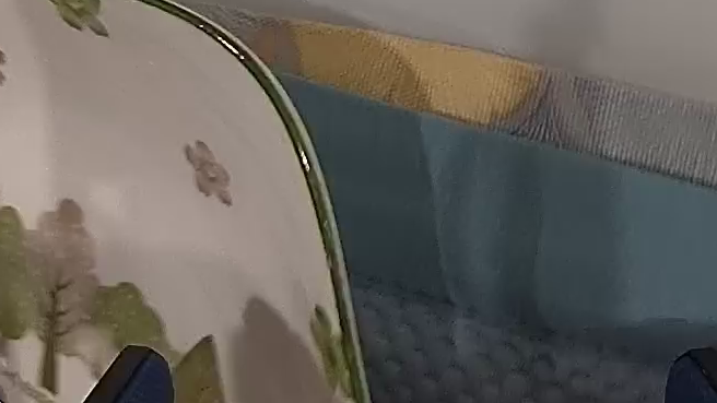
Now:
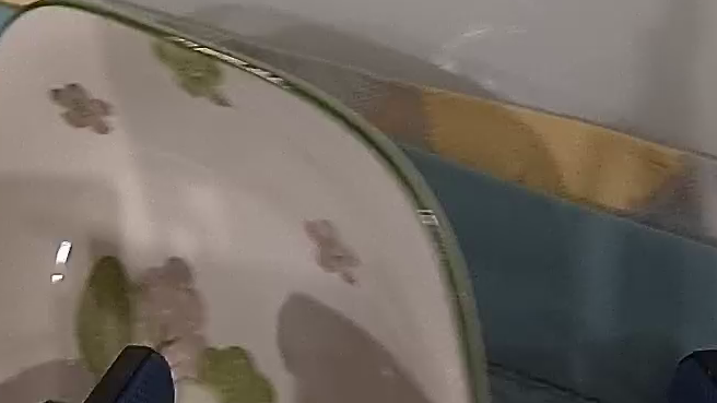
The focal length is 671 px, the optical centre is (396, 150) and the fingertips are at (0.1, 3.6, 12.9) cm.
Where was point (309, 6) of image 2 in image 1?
out of view
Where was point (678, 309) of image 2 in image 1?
[547, 213]
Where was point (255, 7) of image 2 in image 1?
out of view
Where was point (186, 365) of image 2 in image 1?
[79, 307]
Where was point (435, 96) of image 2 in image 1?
[305, 28]
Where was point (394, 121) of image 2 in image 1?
[267, 52]
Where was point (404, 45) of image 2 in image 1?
out of view
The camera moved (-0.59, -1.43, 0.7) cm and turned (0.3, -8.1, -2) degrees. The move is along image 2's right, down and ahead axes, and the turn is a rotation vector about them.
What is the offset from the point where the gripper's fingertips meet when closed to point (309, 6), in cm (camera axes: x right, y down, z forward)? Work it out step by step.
In image 1: out of view, so can't triangulate
Estimated depth ≈ 13.7 cm
Right of the camera = (x − centre x) × depth / focal length = (309 − 396) × 13.7 / 671 = -1.8 cm
Down from the camera = (y − centre y) × depth / focal length = (6 − 150) × 13.7 / 671 = -2.9 cm
From the fingertips = (right, down, depth) − fingertips = (-1.8, -2.9, 13.7) − (0.1, 3.6, 12.9) = (-1.9, -6.5, 0.8) cm
If I closed now, would that point be between the fingertips? no
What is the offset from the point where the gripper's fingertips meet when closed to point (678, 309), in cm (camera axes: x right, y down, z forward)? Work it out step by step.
In image 1: (547, 213)
Lens distortion: too large to triangulate
Estimated depth ≈ 11.0 cm
Right of the camera ≈ 5.0 cm
Down from the camera ≈ 2.8 cm
From the fingertips = (right, down, depth) − fingertips = (5.0, 2.8, 11.0) − (0.1, 3.6, 12.9) = (4.9, -0.8, -1.9) cm
If I closed now, would that point be between the fingertips? maybe
